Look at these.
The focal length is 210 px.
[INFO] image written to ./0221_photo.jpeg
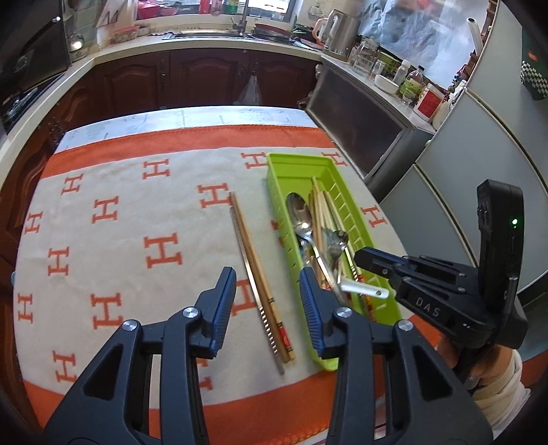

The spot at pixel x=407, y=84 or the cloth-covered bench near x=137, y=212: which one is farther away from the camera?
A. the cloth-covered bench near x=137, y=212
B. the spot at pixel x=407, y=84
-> B
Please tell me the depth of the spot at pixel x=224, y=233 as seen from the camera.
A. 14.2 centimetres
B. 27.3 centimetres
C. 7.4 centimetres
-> B
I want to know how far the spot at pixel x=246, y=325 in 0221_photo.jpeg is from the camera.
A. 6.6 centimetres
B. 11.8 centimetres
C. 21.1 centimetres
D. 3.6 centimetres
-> C
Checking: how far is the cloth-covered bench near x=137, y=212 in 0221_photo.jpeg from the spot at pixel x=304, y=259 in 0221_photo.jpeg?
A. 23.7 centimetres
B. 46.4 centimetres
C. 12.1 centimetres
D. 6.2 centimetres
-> A
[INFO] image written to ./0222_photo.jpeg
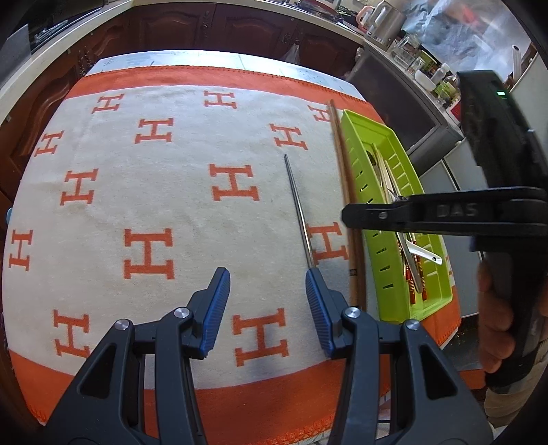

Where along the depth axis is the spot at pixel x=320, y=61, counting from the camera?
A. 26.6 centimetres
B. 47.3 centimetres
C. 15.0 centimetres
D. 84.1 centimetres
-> D
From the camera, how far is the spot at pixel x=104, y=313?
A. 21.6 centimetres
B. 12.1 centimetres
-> B
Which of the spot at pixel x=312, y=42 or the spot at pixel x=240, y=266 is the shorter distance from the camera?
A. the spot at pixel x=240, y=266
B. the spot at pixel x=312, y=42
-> A
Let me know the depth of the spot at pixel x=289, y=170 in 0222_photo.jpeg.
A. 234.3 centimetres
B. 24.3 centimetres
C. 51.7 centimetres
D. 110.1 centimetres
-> B
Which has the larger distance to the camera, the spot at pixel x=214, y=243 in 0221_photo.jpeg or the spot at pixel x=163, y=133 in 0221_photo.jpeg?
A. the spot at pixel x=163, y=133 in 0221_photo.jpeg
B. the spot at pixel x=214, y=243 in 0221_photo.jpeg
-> A
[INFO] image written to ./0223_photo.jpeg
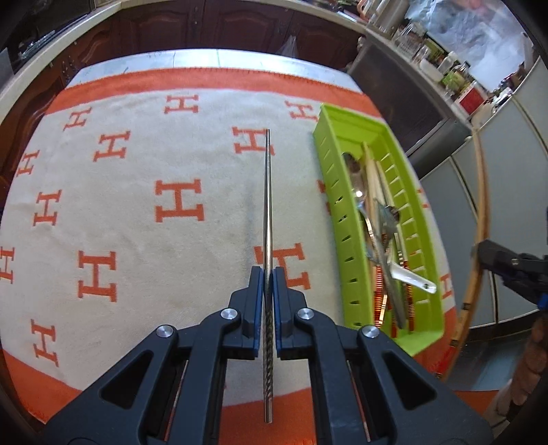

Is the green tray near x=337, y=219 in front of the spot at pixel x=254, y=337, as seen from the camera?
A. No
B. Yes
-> A
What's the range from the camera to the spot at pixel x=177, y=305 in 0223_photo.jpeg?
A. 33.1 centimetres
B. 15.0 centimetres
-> B
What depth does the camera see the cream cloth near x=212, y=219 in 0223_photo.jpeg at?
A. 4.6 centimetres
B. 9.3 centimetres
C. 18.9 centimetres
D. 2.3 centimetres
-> C
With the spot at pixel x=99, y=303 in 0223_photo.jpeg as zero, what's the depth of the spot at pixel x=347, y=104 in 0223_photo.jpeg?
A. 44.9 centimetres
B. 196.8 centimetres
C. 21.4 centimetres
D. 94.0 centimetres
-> C
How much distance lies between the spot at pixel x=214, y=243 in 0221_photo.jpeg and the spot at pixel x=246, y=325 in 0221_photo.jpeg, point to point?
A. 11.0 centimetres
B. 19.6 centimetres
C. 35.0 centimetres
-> A
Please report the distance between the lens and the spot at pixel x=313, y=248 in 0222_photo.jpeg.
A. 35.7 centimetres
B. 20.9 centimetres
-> B
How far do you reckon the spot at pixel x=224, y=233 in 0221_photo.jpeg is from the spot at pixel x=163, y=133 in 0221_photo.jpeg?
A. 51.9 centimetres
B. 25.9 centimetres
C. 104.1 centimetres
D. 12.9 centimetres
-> B
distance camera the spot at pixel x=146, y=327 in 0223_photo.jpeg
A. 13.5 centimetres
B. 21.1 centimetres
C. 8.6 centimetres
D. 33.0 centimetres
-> A
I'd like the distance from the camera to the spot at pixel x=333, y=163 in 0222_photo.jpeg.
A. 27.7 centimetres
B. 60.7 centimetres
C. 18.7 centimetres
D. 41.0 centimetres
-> A
